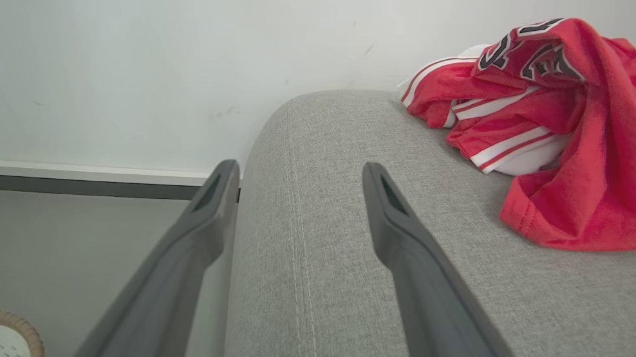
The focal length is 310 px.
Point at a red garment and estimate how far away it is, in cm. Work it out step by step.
Position in the image: (616, 201)
Edges: (505, 36), (595, 250)
Size in the image = sqrt((595 - 505)**2 + (250 - 36)**2) = 232 px
Actual size ~ 14.6 cm
Depth = focal length * actual size / size in the image = 310 * 14.6 / 232 = 19.5 cm
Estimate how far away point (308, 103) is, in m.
0.348
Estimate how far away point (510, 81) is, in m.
0.235
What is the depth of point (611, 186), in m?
0.184
